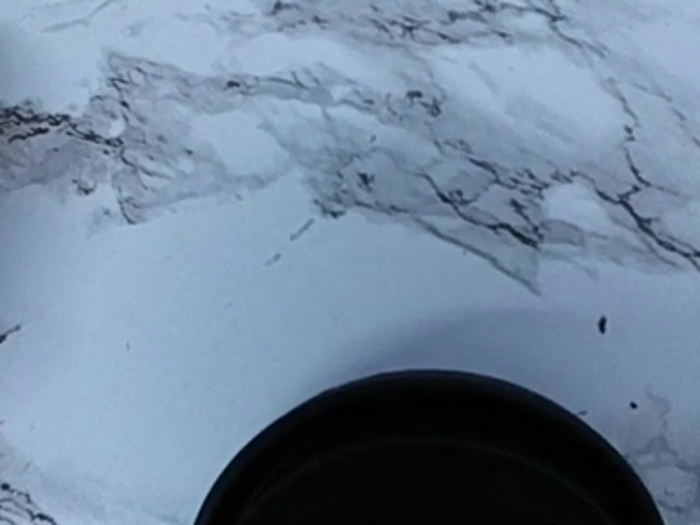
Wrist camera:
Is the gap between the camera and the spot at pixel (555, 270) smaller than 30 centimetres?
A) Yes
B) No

A) Yes

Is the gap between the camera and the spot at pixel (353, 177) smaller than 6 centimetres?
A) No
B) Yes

A) No

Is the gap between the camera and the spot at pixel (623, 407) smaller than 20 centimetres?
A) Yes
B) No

A) Yes

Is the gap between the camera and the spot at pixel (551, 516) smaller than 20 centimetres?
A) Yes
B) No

A) Yes

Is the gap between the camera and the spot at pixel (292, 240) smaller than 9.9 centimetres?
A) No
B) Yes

A) No

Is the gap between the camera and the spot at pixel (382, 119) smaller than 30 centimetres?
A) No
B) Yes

B) Yes

